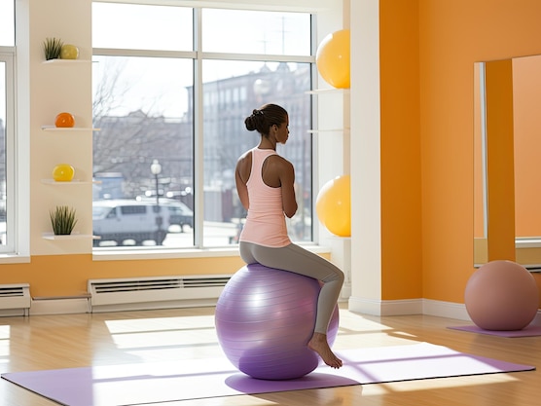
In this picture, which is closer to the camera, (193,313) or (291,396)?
(291,396)

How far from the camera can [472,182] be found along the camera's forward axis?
23.7ft

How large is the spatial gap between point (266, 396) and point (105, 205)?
14.7 ft

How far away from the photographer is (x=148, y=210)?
8.72m

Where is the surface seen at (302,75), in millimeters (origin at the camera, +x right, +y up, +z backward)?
(308, 1242, -9310)

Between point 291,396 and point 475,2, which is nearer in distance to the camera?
point 291,396

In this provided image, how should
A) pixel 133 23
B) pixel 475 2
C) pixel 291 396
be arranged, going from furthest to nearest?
pixel 133 23
pixel 475 2
pixel 291 396

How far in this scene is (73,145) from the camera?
807cm

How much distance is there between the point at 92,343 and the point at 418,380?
7.87ft

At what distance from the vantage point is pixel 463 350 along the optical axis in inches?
226

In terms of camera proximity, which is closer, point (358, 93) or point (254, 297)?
point (254, 297)

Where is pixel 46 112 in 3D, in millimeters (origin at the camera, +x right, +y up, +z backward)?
(-1863, 752, -7957)

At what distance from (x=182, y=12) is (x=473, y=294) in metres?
3.97

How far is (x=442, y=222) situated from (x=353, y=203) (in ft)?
2.43

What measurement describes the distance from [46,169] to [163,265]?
1.33 m

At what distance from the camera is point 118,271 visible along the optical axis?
828 centimetres

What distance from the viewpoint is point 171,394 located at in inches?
175

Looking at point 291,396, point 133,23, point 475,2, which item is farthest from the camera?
point 133,23

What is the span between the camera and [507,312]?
249 inches

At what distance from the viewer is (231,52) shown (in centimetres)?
900

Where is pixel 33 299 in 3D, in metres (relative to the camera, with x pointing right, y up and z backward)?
(-1.95, -0.79, -7.87)

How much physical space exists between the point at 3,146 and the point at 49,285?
4.20 ft

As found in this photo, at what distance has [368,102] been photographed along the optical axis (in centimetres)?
763
